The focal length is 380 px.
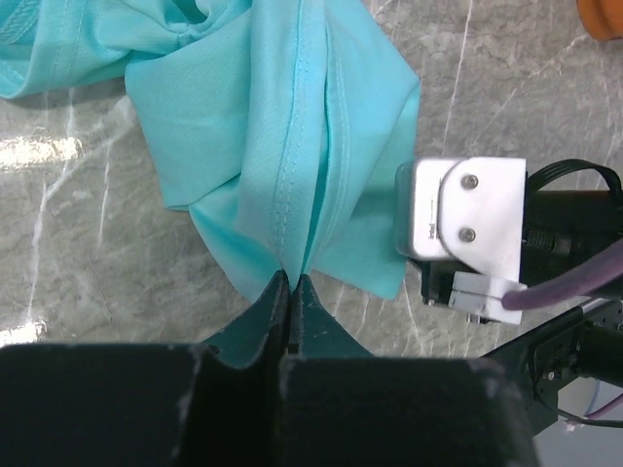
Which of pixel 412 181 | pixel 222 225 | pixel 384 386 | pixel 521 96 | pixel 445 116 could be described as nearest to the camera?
pixel 384 386

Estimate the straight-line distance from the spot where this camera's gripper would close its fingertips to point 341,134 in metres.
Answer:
0.059

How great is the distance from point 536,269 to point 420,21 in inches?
9.31

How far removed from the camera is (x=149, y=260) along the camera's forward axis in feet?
0.763

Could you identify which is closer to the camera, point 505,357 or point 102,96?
point 102,96

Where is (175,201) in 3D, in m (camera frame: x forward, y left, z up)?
(0.208, 0.073, 0.019)

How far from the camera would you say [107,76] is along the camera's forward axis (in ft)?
0.668

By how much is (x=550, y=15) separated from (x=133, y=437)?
53.0 centimetres

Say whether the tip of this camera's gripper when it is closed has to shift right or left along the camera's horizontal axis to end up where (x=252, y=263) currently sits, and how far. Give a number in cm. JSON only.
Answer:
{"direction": "left", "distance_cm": 2.2}

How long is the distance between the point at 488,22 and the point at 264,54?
0.326 m

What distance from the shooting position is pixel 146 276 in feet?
0.763

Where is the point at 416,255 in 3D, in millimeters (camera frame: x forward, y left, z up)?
(144, -40, -7)

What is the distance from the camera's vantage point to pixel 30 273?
0.204 meters

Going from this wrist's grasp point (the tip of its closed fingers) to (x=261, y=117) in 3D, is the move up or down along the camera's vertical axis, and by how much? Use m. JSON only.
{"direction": "up", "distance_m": 0.060}

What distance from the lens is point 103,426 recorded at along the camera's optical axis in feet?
0.098

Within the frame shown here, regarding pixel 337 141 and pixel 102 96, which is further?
pixel 102 96

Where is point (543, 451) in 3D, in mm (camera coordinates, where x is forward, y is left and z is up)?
(459, -284, -263)

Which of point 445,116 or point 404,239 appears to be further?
point 445,116

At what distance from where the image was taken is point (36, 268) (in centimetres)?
20.5

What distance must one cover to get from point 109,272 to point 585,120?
529 mm

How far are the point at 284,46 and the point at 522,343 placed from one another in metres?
0.421

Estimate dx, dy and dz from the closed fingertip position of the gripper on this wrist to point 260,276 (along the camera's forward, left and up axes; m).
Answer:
(0.036, 0.018, -0.002)

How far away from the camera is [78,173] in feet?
0.694

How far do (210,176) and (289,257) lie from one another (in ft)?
0.237

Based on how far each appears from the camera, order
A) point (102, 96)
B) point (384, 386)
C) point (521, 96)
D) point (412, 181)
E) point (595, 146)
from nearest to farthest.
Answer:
point (384, 386) < point (412, 181) < point (102, 96) < point (521, 96) < point (595, 146)

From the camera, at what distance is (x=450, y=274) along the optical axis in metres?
0.145

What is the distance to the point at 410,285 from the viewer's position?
0.336 metres
